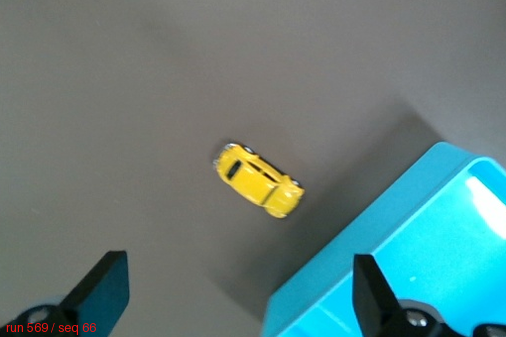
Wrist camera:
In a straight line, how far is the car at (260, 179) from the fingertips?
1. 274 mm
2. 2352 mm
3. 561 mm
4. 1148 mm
1.

